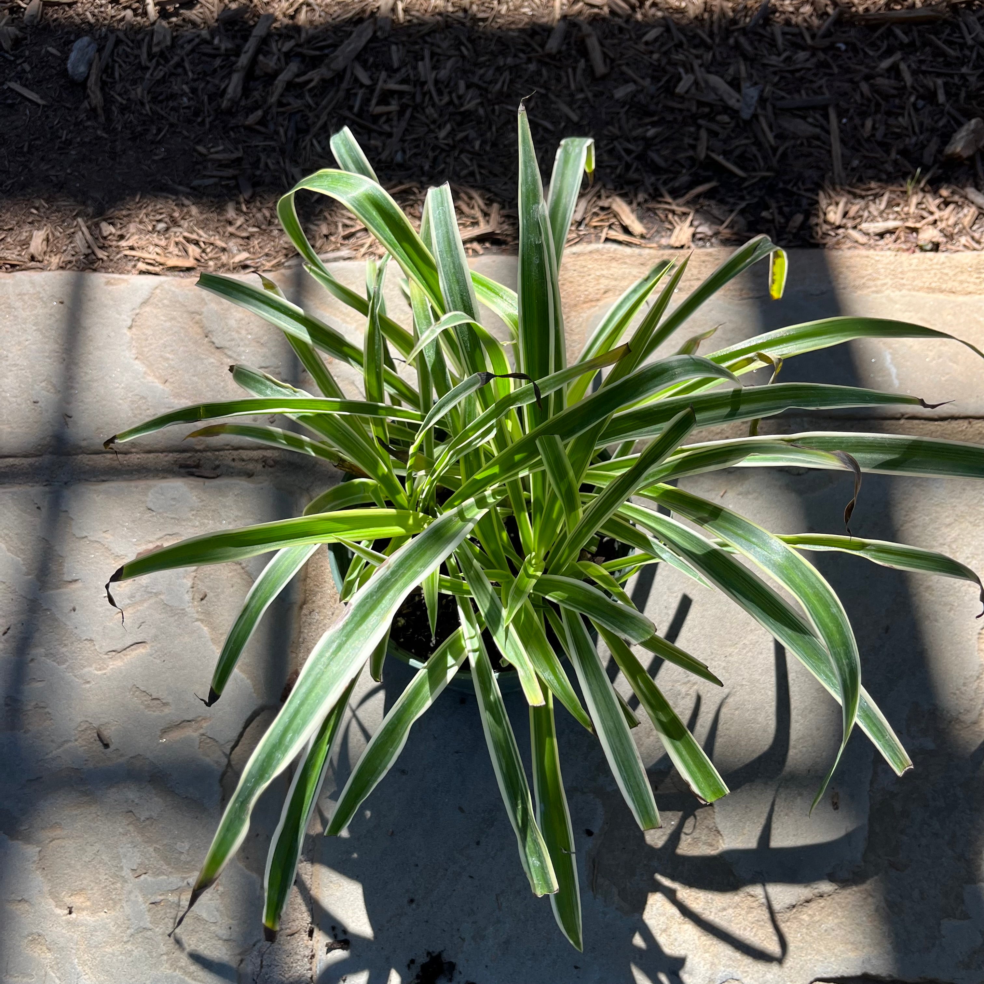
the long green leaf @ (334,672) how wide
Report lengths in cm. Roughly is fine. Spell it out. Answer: two centimetres
